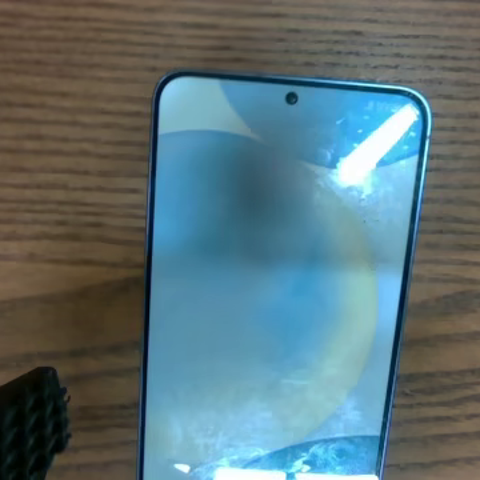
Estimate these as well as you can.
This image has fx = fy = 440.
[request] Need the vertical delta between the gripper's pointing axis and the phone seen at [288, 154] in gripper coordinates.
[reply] Up: 41 mm
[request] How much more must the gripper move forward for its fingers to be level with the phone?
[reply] 45 mm
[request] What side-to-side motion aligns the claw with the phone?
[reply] Right: 5 mm
